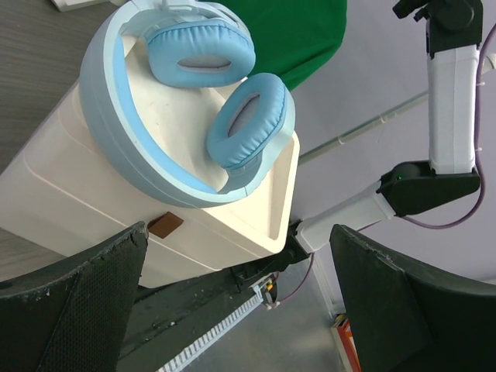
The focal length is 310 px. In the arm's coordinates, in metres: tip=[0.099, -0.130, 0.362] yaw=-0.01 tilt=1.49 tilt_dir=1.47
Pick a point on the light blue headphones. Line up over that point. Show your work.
Light blue headphones: pixel (200, 44)
Going straight down, the gripper lands at: (9, 315)
Error right in the picture ≈ -0.011 m, after correcting for the viewing angle (in raw pixels, the point is right of the landing spot)
Error up in the picture ≈ 0.180 m
Picture right, in the arm's axes = (cos(yaw), sin(yaw)) = (cos(-0.01), sin(-0.01)) = (1.000, -0.010)
Picture up, in the arm's axes = (-sin(yaw), cos(yaw)) = (0.010, 1.000)
Move = error right × picture right + error up × picture up = -0.011 × (1.000, -0.010) + 0.180 × (0.010, 1.000) = (-0.009, 0.180) m
New position = tip + move = (0.099, -0.130) + (-0.009, 0.180) = (0.090, 0.050) m
Distance to move = √((-0.009)² + 0.180²) = 0.180 m
Lined up already (within 0.02 m)? 0.180 ≥ 0.02, so no
